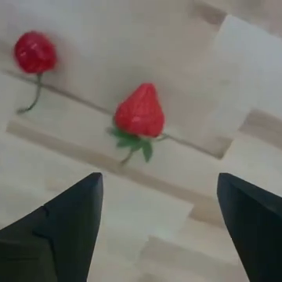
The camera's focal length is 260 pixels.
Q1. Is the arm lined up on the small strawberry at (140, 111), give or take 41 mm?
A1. Yes

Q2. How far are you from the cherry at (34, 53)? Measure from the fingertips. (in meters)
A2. 0.109 m

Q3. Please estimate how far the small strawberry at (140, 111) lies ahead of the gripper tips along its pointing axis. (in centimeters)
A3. 5.4 cm

